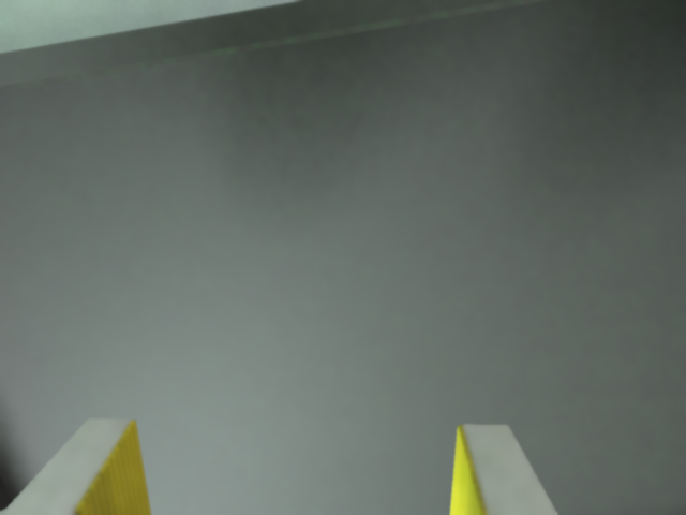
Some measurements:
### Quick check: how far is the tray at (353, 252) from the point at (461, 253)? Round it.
3 centimeters

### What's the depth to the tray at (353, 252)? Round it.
15 centimeters

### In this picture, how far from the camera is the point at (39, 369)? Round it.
16 centimeters

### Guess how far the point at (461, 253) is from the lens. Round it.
15 centimeters

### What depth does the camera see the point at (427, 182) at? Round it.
14 centimeters

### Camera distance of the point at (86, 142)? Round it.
14 centimeters

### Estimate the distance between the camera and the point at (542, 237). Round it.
14 centimeters

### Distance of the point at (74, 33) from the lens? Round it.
13 centimeters

